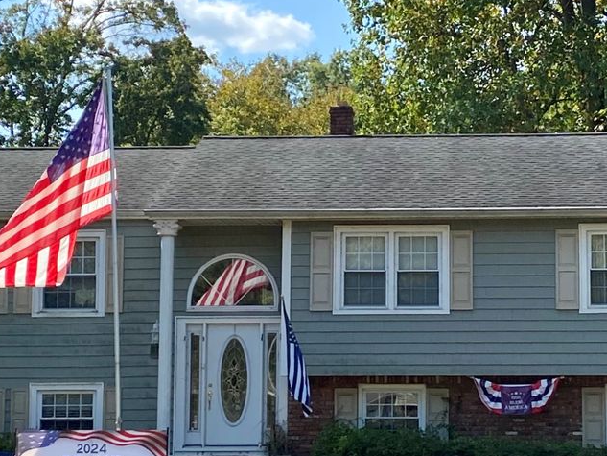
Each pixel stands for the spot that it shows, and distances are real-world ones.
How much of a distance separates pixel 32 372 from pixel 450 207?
6.66 m

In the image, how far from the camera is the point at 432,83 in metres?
29.9

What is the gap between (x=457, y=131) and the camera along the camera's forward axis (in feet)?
92.9

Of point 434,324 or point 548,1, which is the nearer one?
point 434,324

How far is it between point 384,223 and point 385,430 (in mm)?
3031

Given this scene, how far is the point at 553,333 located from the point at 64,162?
23.9ft

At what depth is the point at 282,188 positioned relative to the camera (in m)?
17.7

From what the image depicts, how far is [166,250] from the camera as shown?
17.3m

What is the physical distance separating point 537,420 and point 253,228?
504 cm

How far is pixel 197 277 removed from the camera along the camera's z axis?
59.6ft

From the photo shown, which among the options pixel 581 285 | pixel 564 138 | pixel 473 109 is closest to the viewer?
pixel 581 285

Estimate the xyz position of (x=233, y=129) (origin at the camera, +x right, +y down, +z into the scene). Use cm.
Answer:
(-247, -349, 4244)

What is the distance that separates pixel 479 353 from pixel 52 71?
1904 centimetres

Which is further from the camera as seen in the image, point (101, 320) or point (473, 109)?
point (473, 109)

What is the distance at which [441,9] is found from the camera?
31035mm

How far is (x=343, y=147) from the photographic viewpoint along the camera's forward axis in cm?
1988

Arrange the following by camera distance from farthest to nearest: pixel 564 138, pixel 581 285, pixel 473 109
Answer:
pixel 473 109
pixel 564 138
pixel 581 285

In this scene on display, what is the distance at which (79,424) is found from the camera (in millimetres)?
17888

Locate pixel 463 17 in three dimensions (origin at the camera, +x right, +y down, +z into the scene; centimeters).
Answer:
(406, -533, 3054)

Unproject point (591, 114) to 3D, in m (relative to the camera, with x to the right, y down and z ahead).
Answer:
(7.13, -2.81, 29.79)

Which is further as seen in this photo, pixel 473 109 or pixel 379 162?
pixel 473 109

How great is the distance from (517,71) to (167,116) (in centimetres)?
958

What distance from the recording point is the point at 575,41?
29290 mm
